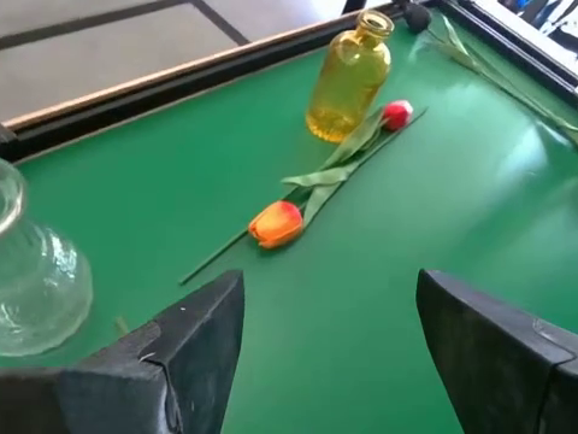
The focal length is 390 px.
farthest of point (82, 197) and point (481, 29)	point (481, 29)
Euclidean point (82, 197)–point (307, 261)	0.196m
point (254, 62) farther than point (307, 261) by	0.114m
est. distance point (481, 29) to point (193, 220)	0.617m
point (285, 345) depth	0.299m
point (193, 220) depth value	0.339m
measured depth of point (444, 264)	0.380m
